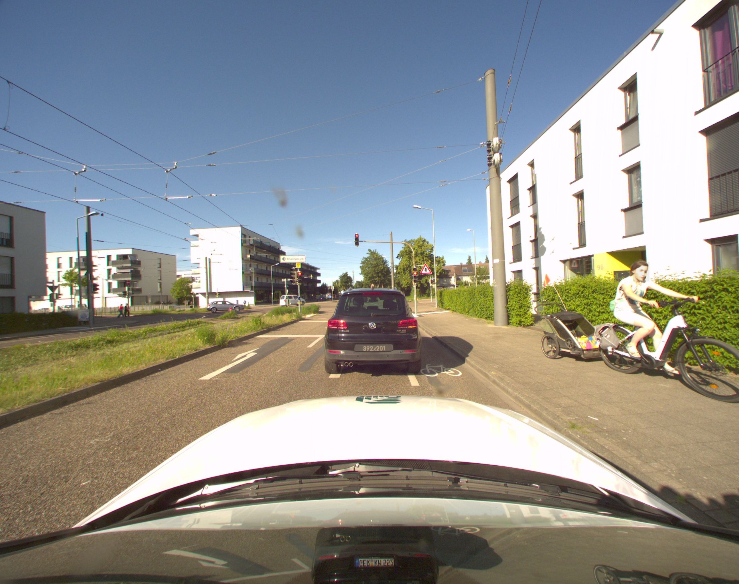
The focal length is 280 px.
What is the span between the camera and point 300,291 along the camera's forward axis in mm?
75788

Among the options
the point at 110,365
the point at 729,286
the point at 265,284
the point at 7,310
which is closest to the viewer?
the point at 729,286

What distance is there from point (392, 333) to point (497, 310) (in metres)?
7.46

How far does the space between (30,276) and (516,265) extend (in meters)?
35.1

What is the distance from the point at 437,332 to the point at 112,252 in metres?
77.1

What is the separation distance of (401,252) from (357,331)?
1906 inches

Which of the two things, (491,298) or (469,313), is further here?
(469,313)

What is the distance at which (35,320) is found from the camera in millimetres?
18078

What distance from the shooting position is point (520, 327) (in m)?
9.95

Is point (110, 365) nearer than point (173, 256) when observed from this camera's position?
Yes

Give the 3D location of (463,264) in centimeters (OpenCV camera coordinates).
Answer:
(2457, -718, 7683)

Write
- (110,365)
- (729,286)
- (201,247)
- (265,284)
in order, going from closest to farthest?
(729,286) < (110,365) < (201,247) < (265,284)

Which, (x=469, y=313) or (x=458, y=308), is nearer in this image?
(x=469, y=313)

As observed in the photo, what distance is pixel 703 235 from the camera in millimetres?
7321

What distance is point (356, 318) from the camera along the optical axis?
479 centimetres

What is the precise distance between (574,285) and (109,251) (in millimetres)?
81462

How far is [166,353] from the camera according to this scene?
22.0 ft

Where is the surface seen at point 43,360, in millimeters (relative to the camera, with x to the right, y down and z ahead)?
(-9480, 1968, 7912)

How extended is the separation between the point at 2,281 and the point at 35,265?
86.2 inches

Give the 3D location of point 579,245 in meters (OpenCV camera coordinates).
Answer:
(8.83, -1.92, 11.95)

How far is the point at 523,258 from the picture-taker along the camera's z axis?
16061mm

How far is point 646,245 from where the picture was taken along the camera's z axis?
8829mm

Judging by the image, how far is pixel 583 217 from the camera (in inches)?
466
